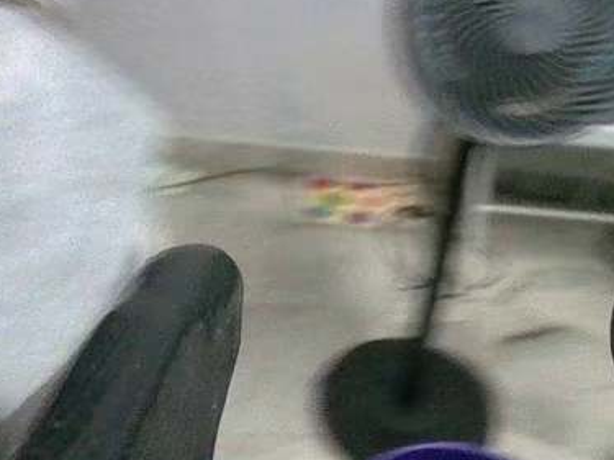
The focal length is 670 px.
How far back from the lens is point (302, 423)? No need to be exact. Reply in plain English.
Answer:
Around 1025 millimetres.
How far back from the lens is point (156, 339)? No need to be exact. Reply in plain English.
Answer:
Around 72 millimetres.
How far back from the lens is point (92, 143)? No need to be exact. Reply in plain English.
Answer:
Around 328 millimetres.
How far back from the lens is point (321, 388)? No need to be exact. Reply in plain English.
Answer:
Around 1070 millimetres.
How far back from the lens is point (511, 123)? No need to be exact. Reply in plain English.
Answer:
Around 658 millimetres.
